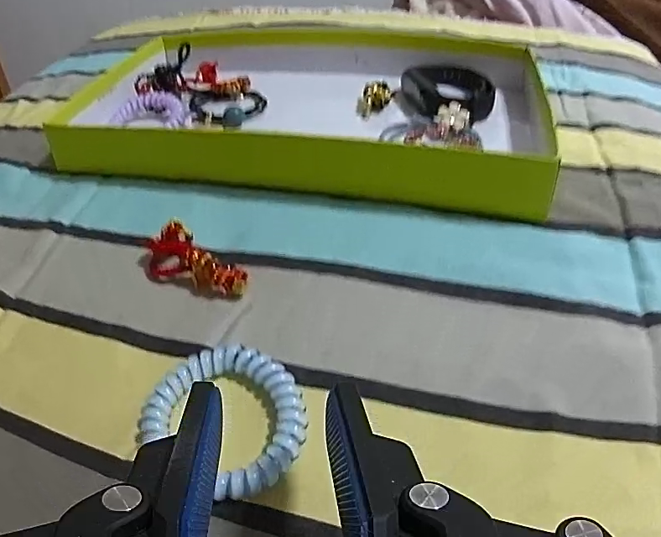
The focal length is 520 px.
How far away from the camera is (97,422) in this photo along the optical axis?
159 mm

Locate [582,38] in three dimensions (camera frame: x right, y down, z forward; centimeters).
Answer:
(24.0, -21.1, 40.5)

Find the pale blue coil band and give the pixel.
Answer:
(229,420)

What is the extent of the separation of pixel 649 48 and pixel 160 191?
23.28 inches

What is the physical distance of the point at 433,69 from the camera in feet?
1.047

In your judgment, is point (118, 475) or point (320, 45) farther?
point (320, 45)

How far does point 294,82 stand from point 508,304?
22.8 centimetres

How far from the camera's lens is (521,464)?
0.144m

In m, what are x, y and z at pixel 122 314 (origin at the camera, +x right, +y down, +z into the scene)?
(-0.084, 0.019, 0.197)

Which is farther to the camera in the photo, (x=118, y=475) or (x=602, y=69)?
(x=602, y=69)

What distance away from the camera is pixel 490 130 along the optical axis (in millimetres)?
283

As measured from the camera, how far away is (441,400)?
6.43 inches

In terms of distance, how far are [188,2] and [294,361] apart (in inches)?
51.83

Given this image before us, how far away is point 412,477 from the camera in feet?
0.289

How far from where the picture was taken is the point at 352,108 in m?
0.309

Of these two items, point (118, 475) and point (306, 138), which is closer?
point (118, 475)

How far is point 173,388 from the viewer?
0.539 feet

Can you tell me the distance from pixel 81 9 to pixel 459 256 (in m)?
1.357
